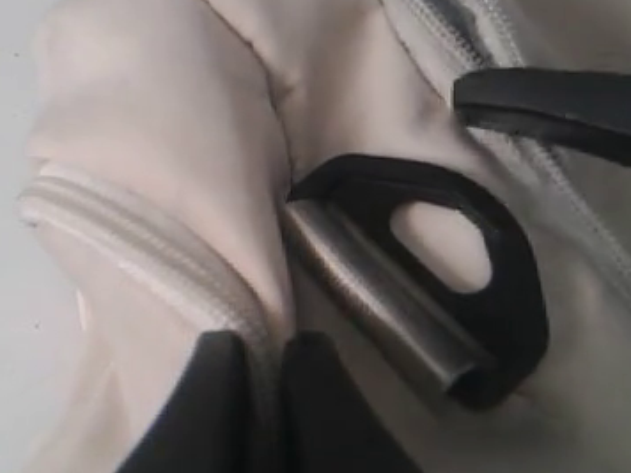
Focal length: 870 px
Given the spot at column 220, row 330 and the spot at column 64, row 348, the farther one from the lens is the spot at column 64, row 348.
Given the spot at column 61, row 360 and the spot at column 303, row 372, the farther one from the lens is the spot at column 61, row 360.
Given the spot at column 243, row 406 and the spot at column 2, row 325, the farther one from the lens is the spot at column 2, row 325.
